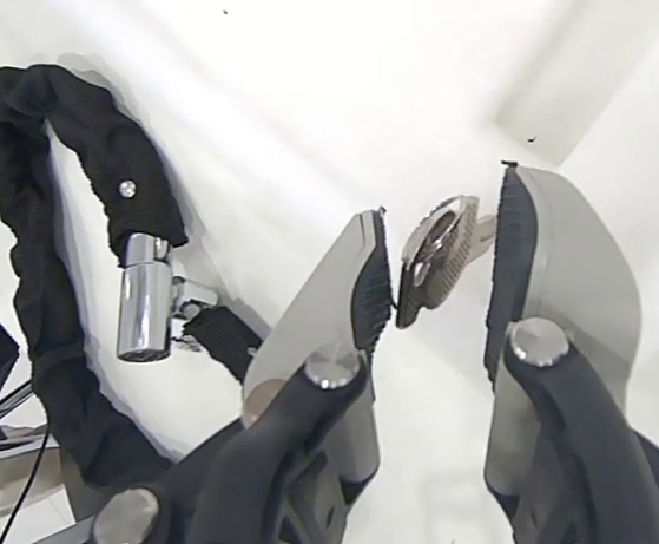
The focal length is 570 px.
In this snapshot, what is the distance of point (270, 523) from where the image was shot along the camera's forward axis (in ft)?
0.233

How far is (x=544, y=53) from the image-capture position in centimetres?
12.5

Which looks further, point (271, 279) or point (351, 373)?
point (271, 279)

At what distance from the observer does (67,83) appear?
244 millimetres

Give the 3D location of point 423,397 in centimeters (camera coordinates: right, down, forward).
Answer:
(3.4, 4.8, 21.8)

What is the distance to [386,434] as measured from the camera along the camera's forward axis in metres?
0.234

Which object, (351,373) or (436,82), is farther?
(436,82)

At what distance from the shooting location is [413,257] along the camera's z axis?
4.65 inches

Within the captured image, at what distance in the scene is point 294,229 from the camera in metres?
0.226

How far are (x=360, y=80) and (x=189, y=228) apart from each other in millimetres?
129

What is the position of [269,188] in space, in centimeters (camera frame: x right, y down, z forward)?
(-1.9, -2.5, 17.3)

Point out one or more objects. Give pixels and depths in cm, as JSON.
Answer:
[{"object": "key", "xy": [435, 255], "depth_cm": 11.7}]

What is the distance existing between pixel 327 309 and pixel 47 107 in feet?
0.658

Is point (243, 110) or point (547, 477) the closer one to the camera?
point (547, 477)

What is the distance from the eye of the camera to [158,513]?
7.9cm

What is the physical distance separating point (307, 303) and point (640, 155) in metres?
0.085

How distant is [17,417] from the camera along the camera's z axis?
0.918m

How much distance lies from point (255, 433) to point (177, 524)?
0.014 m
